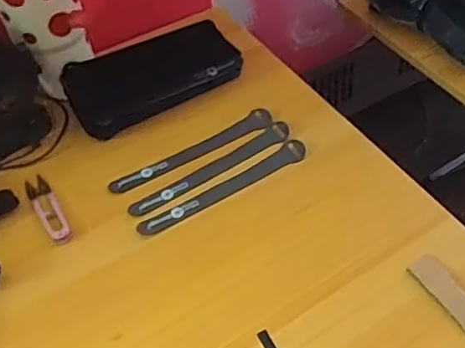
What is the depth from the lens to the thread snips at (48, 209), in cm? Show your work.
Edge pixels: (35, 176), (67, 240)
True size across the line of sight ≈ 7.4 cm
Size in the image = √((67 − 35)² + (240 − 176)²) = 72 px
Focal length ≈ 540 px
Depth = focal length × true size ÷ size in the image = 540 × 7.4 ÷ 72 = 55.5 cm
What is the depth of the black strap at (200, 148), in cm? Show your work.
Edge pixels: (110, 193), (269, 113)
True size across the line of sight ≈ 20.0 cm
Size in the image = √((269 − 110)² + (193 − 113)²) = 178 px
Depth = focal length × true size ÷ size in the image = 540 × 20.0 ÷ 178 = 60.7 cm
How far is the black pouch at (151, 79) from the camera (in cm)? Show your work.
Edge pixels: (72, 110), (224, 36)
True size across the line of sight ≈ 20.5 cm
Size in the image = √((224 − 72)² + (110 − 36)²) = 169 px
Depth = focal length × true size ÷ size in the image = 540 × 20.5 ÷ 169 = 65.5 cm
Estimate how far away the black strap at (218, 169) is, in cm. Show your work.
Edge pixels: (130, 215), (287, 125)
True size across the line of sight ≈ 19.8 cm
Size in the image = √((287 − 130)² + (215 − 125)²) = 181 px
Depth = focal length × true size ÷ size in the image = 540 × 19.8 ÷ 181 = 59.1 cm
